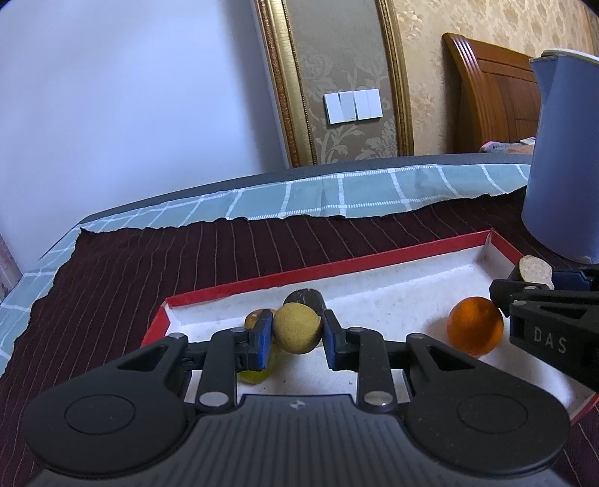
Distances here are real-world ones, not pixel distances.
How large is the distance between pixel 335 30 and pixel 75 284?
2.765 feet

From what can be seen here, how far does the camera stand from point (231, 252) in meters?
0.33

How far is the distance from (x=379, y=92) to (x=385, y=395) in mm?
843

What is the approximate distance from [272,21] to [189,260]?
0.64 meters

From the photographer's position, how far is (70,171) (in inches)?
27.48

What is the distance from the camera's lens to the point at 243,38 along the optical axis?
629 mm

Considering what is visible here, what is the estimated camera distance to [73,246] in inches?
19.12

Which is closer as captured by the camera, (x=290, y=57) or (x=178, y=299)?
(x=178, y=299)

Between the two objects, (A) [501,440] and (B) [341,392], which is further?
(B) [341,392]

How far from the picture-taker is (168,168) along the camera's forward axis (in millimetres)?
785

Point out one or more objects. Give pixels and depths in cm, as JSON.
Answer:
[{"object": "orange", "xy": [476, 326], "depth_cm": 14.7}, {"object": "red-rimmed white tray", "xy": [337, 272], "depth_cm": 22.5}, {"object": "round yellow-brown fruit", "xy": [297, 328], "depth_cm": 13.4}]

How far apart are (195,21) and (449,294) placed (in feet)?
2.93

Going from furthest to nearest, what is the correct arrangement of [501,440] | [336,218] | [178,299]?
1. [336,218]
2. [178,299]
3. [501,440]

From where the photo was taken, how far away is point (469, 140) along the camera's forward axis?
2.609 ft

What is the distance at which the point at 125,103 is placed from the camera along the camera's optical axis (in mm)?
651

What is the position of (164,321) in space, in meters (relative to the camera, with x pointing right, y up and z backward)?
(-0.112, -0.061, -0.210)

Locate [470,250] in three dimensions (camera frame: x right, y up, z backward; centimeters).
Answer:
(16.1, -0.1, -22.8)

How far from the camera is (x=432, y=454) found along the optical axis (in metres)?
0.04
